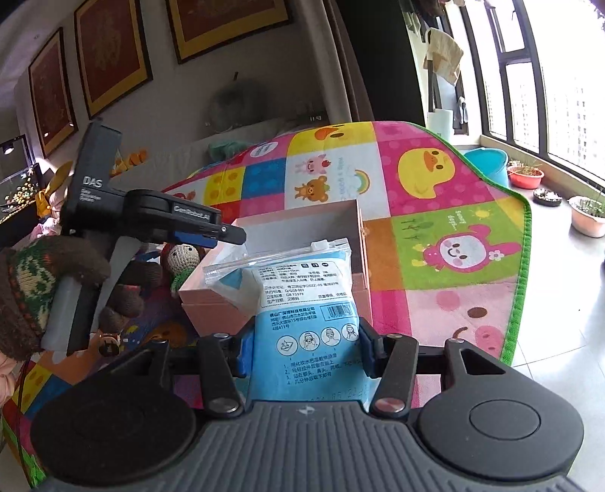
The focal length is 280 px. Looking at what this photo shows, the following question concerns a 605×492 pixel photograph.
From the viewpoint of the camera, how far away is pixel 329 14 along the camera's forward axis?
2.243 ft

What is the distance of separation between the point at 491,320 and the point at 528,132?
2935 mm

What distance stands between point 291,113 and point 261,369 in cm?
140.6

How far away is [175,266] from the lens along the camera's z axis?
386 mm

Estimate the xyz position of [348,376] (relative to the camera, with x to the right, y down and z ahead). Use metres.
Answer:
(0.016, 0.047, 0.103)

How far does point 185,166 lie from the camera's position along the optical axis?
4.279 feet

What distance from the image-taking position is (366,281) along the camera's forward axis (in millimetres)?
250

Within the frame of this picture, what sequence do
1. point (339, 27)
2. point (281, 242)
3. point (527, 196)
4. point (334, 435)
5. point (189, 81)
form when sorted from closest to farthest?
point (334, 435) → point (281, 242) → point (339, 27) → point (189, 81) → point (527, 196)

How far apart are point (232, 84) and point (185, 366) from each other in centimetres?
153.8

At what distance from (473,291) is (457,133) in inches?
145.98

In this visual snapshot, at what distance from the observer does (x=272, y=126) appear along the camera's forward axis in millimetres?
1181

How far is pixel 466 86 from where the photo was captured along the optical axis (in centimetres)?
275.5

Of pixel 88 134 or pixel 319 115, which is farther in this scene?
pixel 319 115

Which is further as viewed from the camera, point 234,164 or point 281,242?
point 234,164

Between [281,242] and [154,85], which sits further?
[154,85]

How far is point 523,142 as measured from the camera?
210.1cm

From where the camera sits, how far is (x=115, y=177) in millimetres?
1462

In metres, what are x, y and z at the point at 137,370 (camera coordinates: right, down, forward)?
(-0.052, 0.035, 0.070)

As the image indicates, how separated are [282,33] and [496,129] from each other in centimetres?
290.2

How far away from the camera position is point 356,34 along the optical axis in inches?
31.05

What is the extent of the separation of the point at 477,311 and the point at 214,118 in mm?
1434

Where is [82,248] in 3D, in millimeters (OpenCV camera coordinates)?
(-168, -5, 162)

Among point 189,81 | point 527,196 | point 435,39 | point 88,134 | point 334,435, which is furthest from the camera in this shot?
point 527,196
